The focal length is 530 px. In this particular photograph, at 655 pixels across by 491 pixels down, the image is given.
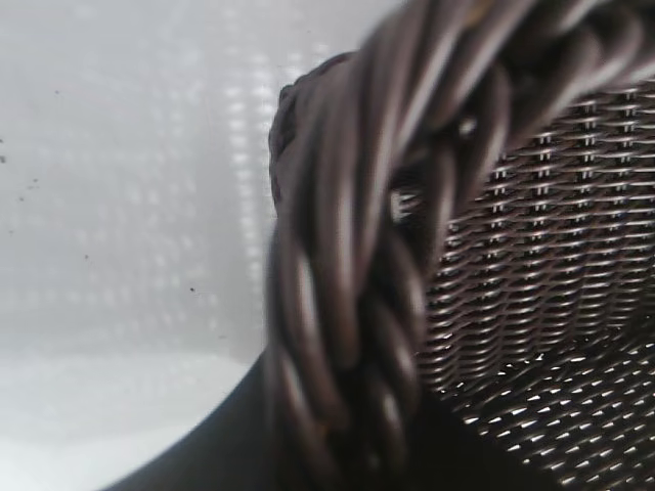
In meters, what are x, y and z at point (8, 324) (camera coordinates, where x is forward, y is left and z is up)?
(0.153, 0.094, -0.027)

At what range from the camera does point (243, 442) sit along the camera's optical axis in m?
0.071

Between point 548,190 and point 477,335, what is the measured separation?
57mm

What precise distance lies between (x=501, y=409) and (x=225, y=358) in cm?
10.2

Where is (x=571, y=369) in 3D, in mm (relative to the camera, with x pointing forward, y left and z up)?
(203, -91, -53)

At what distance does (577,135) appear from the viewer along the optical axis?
180 mm

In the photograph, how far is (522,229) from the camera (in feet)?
0.594

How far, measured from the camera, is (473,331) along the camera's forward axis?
0.190 m

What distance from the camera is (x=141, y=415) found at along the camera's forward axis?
183 millimetres

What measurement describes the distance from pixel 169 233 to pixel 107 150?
3.0 centimetres

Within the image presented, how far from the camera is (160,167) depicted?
0.495 ft

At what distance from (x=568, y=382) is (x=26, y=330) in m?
0.185

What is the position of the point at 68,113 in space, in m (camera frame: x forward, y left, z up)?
(0.137, 0.069, 0.031)

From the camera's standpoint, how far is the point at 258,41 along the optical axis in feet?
0.487

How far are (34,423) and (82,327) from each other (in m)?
0.038

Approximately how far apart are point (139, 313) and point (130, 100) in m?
0.066

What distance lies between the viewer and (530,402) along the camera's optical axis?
0.195 m

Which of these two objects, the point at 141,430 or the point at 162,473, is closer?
the point at 162,473

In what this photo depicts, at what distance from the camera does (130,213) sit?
153 millimetres

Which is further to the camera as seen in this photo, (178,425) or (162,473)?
(178,425)
